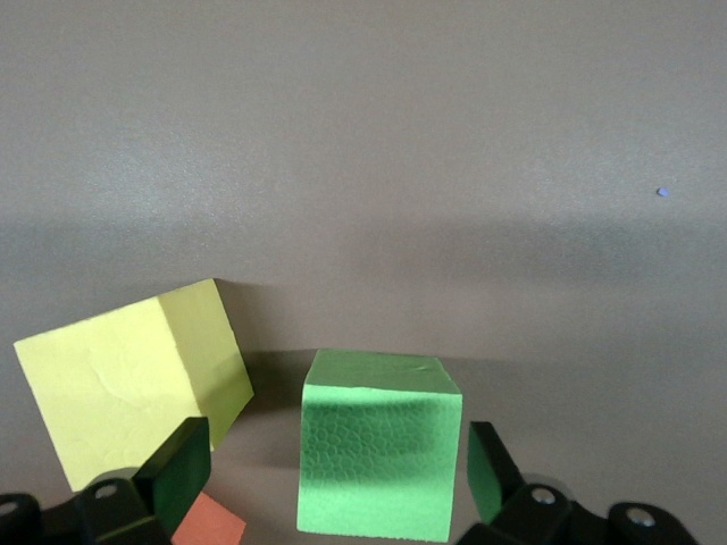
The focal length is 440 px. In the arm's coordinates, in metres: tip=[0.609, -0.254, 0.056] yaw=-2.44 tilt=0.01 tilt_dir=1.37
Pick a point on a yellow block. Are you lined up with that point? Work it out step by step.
Yellow block: at (117, 377)
Where the gripper would land: (340, 439)
Gap right in the picture: about -0.084 m
Gap up in the picture: about 0.026 m
Picture right, in the arm's axes = (cos(yaw), sin(yaw)) = (cos(-2.44), sin(-2.44)) = (-0.764, -0.645)
Picture up, in the arm's axes = (-sin(yaw), cos(yaw)) = (0.645, -0.764)
Move = gap right * picture right + gap up * picture up = -0.084 * (-0.764, -0.645) + 0.026 * (0.645, -0.764) = (0.081, 0.034) m
Goal = tip + move = (0.609, -0.254) + (0.081, 0.034) = (0.690, -0.220) m
Length of the move = sqrt(0.081^2 + 0.034^2) = 0.088 m
Lined up (within 0.02 m)? 0.088 >= 0.02, so no
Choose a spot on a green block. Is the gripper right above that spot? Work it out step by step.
Green block: at (382, 413)
Where the gripper would land: (340, 439)
Gap right in the picture: about 0.016 m
Gap up in the picture: about 0.010 m
Picture right, in the arm's axes = (cos(yaw), sin(yaw)) = (cos(-2.44), sin(-2.44)) = (-0.764, -0.645)
Picture up, in the arm's axes = (-sin(yaw), cos(yaw)) = (0.645, -0.764)
Move = gap right * picture right + gap up * picture up = 0.016 * (-0.764, -0.645) + 0.010 * (0.645, -0.764) = (-0.006, -0.018) m
Goal = tip + move = (0.609, -0.254) + (-0.006, -0.018) = (0.603, -0.272) m
Length of the move = sqrt((-0.006)^2 + (-0.018)^2) = 0.019 m
Lined up (within 0.02 m)? 0.019 < 0.02, so yes
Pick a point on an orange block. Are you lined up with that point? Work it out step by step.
Orange block: at (208, 525)
Where the gripper would land: (340, 439)
Gap right in the picture: about -0.072 m
Gap up in the picture: about -0.066 m
Picture right, in the arm's axes = (cos(yaw), sin(yaw)) = (cos(-2.44), sin(-2.44)) = (-0.764, -0.645)
Picture up, in the arm's axes = (-sin(yaw), cos(yaw)) = (0.645, -0.764)
Move = gap right * picture right + gap up * picture up = -0.072 * (-0.764, -0.645) + (-0.066) * (0.645, -0.764) = (0.012, 0.097) m
Goal = tip + move = (0.609, -0.254) + (0.012, 0.097) = (0.621, -0.157) m
Length of the move = sqrt(0.012^2 + 0.097^2) = 0.098 m
Lined up (within 0.02 m)? 0.098 >= 0.02, so no
